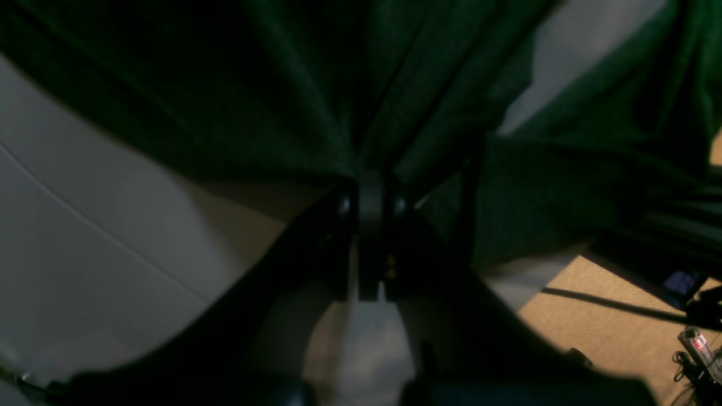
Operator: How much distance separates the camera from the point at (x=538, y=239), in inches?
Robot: 5.2 inches
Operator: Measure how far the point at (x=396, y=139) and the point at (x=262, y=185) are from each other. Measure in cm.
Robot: 5.7 centimetres
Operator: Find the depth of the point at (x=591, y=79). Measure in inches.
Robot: 5.0 inches
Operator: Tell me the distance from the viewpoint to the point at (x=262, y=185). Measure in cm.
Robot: 12.5 centimetres
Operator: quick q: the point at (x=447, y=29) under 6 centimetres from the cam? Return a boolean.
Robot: false
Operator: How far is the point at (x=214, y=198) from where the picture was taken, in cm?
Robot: 12.8 centimetres
